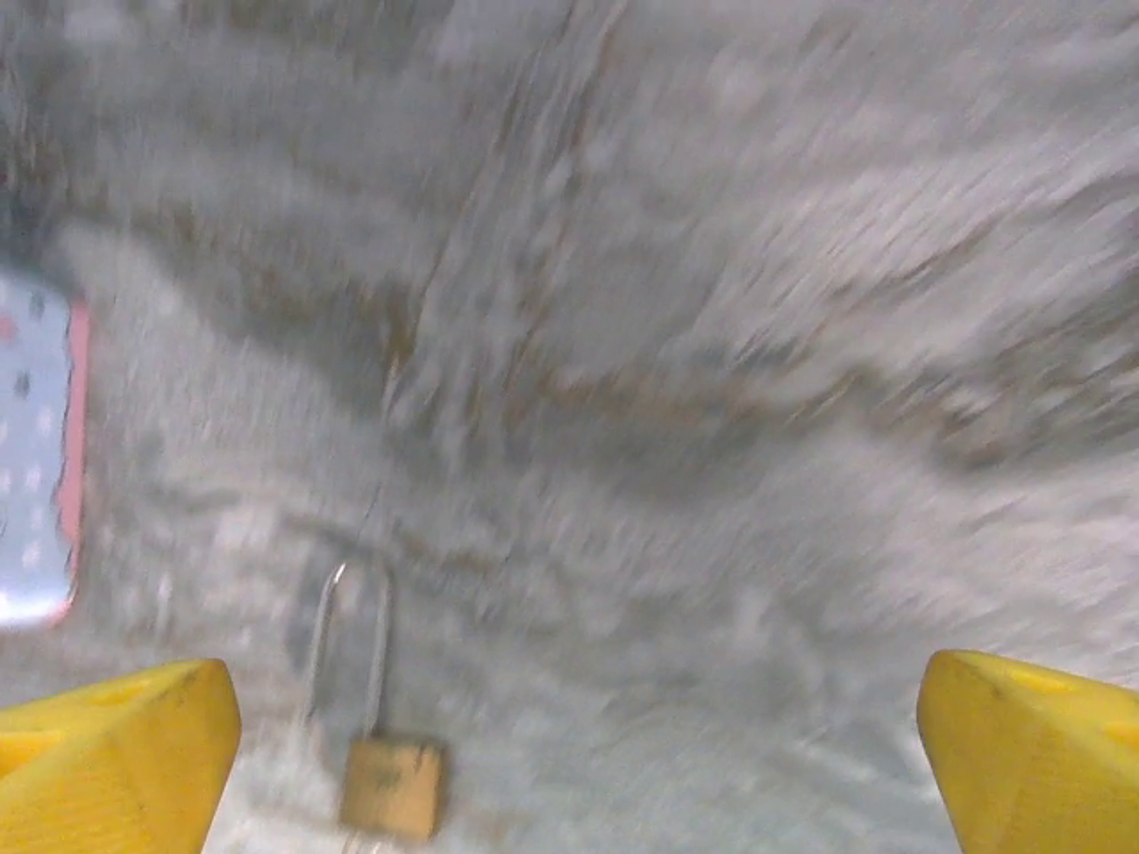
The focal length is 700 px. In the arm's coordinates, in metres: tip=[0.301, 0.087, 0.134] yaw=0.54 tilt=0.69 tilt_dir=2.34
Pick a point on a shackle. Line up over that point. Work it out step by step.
Shackle: pixel (374, 707)
Spot straight below the gripper: (652, 627)
Error right in the image ~ -0.088 m
Error up in the image ~ -0.025 m
Image right, in the arm's axes = (cos(yaw), sin(yaw)) = (cos(0.54), sin(0.54)) = (0.858, 0.514)
Image up, in the arm's axes = (-sin(yaw), cos(yaw)) = (-0.514, 0.858)
Move = error right * image right + error up * image up = -0.088 * (0.858, 0.514) + (-0.025) * (-0.514, 0.858) = (-0.063, -0.067) m
Goal = tip + move = (0.301, 0.087) + (-0.063, -0.067) = (0.238, 0.020) m
Distance to move = sqrt((-0.063)**2 + (-0.067)**2) = 0.092 m
Lined up before moving (within 0.02 m)? 0.092 >= 0.02, so no
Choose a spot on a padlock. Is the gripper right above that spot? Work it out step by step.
Padlock: pixel (397, 773)
Spot straight below the gripper: (652, 627)
Error right in the image ~ -0.078 m
Error up in the image ~ -0.042 m
Image right, in the arm's axes = (cos(yaw), sin(yaw)) = (cos(0.54), sin(0.54)) = (0.858, 0.514)
Image up, in the arm's axes = (-sin(yaw), cos(yaw)) = (-0.514, 0.858)
Move = error right * image right + error up * image up = -0.078 * (0.858, 0.514) + (-0.042) * (-0.514, 0.858) = (-0.045, -0.076) m
Goal = tip + move = (0.301, 0.087) + (-0.045, -0.076) = (0.256, 0.011) m
Distance to move = sqrt((-0.045)**2 + (-0.076)**2) = 0.088 m
Lined up (within 0.02 m)? 0.088 >= 0.02, so no
